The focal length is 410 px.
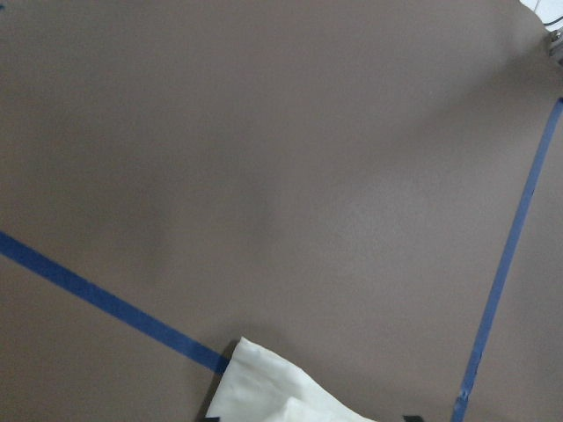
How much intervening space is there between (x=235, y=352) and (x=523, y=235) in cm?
25.9

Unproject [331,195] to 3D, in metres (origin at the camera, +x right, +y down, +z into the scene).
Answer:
(0.036, -0.013, 0.297)

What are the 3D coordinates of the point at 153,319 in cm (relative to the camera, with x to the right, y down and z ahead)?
(-7.7, 6.3, 24.4)

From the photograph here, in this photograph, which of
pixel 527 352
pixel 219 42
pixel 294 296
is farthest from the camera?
pixel 527 352

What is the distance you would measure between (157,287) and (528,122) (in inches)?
13.74

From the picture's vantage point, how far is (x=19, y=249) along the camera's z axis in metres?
0.232

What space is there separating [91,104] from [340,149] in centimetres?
17.4

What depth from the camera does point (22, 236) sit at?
23.3 cm

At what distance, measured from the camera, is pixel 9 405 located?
215mm

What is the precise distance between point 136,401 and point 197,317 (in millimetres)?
56

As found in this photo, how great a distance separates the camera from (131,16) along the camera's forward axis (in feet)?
0.922

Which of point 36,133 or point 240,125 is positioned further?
point 240,125

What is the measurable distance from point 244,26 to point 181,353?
0.234 m

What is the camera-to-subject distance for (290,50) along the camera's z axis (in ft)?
1.027

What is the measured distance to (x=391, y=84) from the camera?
33.5cm

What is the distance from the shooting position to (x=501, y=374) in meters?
0.310

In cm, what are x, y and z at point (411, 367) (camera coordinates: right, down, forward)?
(9.1, 10.9, 28.7)

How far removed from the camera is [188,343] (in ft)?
0.813

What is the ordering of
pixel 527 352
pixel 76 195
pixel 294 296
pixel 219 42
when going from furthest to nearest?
pixel 527 352 → pixel 219 42 → pixel 294 296 → pixel 76 195

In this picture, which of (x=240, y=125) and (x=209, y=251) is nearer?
(x=209, y=251)

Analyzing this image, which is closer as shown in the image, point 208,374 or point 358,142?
point 208,374

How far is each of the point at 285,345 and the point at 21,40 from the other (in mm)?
256

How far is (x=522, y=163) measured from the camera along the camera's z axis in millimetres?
360
